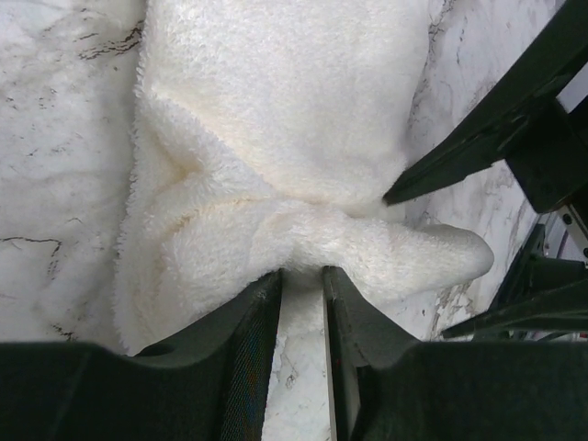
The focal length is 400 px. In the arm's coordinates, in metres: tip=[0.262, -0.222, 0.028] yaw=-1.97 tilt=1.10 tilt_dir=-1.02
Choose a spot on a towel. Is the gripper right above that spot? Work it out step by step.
Towel: pixel (278, 78)
Going straight down, the gripper lands at: (299, 274)
Error right in the image: about -0.002 m
Error up in the image: about 0.073 m
Image right, in the arm's axes = (cos(yaw), sin(yaw)) = (cos(-1.97), sin(-1.97)) = (-0.389, -0.921)
Image up, in the arm's axes = (-sin(yaw), cos(yaw)) = (0.921, -0.389)
Move = error right * image right + error up * image up = -0.002 * (-0.389, -0.921) + 0.073 * (0.921, -0.389) = (0.068, -0.027) m
Goal = tip + move = (0.262, -0.222) + (0.068, -0.027) = (0.330, -0.249) m
Distance to move = sqrt(0.068^2 + (-0.027)^2) = 0.073 m
Lined up (within 0.02 m)? 0.073 >= 0.02, so no
